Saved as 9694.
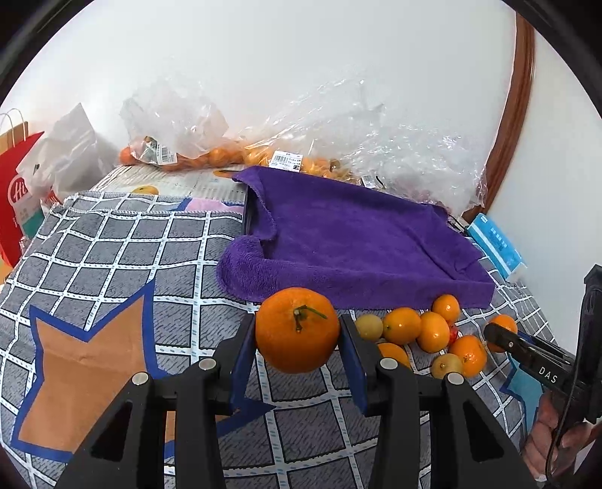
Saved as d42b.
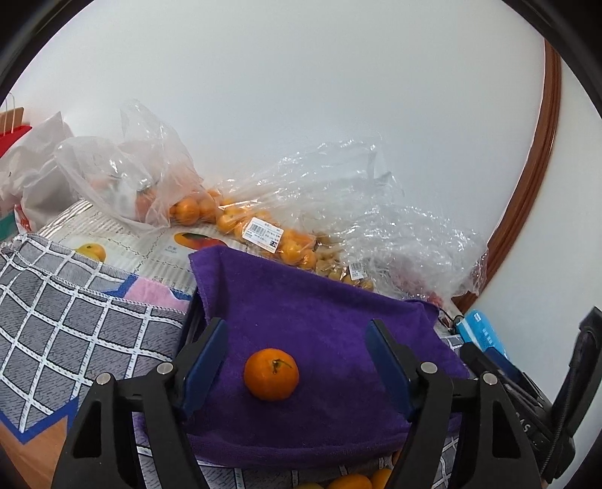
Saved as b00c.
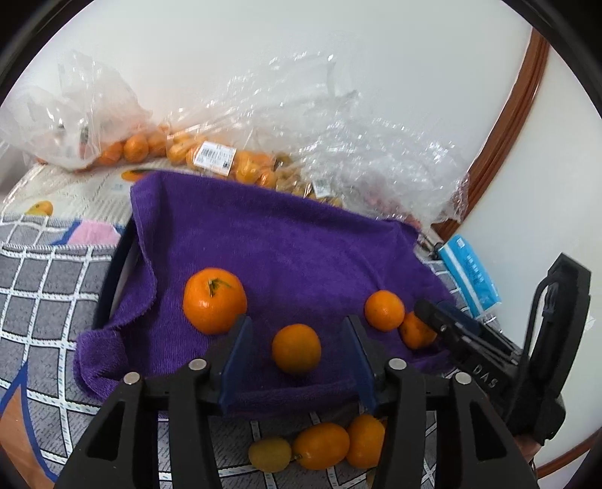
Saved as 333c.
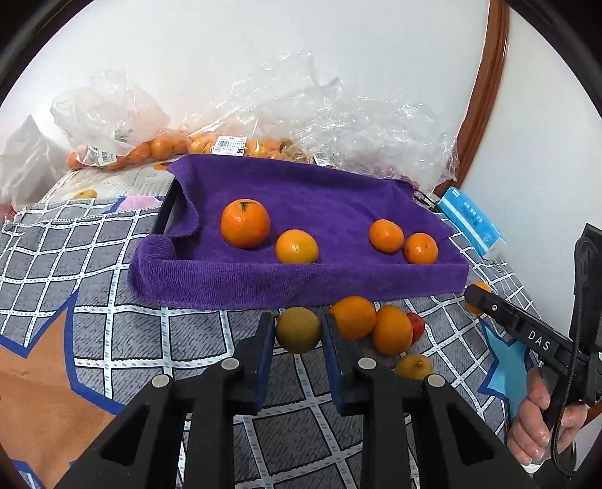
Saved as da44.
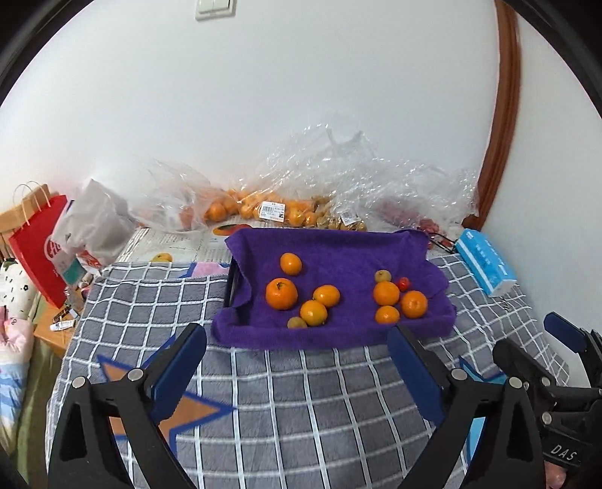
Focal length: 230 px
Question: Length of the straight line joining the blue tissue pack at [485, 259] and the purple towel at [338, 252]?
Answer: 0.316 metres

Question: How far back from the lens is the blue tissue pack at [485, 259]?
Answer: 0.359 metres

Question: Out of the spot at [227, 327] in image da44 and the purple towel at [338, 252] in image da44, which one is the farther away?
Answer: the purple towel at [338, 252] in image da44

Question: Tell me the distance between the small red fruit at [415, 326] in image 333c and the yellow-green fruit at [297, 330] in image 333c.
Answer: 0.107 metres

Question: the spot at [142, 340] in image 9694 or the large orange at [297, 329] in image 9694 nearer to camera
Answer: the large orange at [297, 329] in image 9694

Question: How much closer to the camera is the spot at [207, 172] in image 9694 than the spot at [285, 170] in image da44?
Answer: 0.117 metres

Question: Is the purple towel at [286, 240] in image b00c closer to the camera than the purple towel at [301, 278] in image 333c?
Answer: no

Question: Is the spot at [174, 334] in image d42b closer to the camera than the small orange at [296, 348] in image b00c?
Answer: no

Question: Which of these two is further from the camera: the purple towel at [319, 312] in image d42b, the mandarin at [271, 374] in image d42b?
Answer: the purple towel

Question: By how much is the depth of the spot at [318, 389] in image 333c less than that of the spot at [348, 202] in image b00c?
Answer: 0.222 metres

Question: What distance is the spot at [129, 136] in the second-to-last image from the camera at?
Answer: 0.226 metres

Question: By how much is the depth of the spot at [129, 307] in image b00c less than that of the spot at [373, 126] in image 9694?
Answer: 0.284 metres

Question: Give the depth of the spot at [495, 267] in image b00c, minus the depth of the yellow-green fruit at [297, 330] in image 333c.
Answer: 0.349 metres

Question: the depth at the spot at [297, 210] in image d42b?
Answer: 0.354 metres

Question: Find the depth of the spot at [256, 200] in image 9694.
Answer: 0.242 metres

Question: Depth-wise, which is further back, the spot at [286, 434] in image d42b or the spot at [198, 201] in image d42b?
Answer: the spot at [198, 201] in image d42b

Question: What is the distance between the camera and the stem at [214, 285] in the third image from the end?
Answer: 0.130 metres

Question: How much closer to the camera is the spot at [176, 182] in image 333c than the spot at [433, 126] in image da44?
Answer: 0.246 metres

